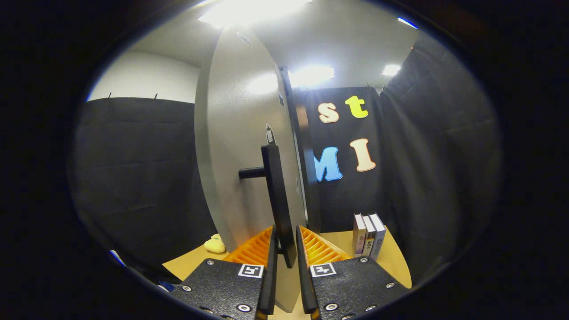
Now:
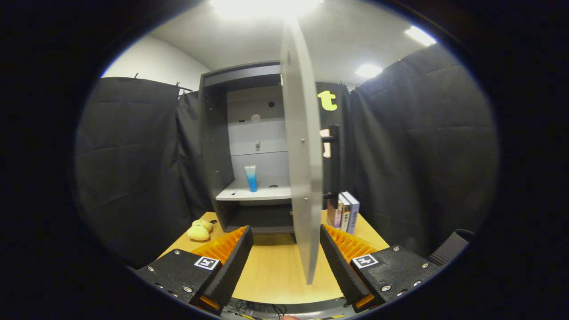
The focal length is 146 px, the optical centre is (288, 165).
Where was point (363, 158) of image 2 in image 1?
[402, 169]
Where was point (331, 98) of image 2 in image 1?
[360, 104]
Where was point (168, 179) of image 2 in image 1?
[195, 193]
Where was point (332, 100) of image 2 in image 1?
[362, 106]
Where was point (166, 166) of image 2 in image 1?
[194, 181]
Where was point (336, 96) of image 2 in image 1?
[365, 101]
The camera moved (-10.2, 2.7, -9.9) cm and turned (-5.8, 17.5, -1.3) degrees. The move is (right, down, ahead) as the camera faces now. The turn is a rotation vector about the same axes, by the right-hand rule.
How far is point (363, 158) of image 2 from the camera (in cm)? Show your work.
In image 1: (402, 169)
Lens distortion: too large to triangulate
Depth by eye ≈ 112.5 cm
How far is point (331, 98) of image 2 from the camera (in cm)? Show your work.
In image 1: (360, 104)
Lens distortion: too large to triangulate
Depth by eye ≈ 126.3 cm
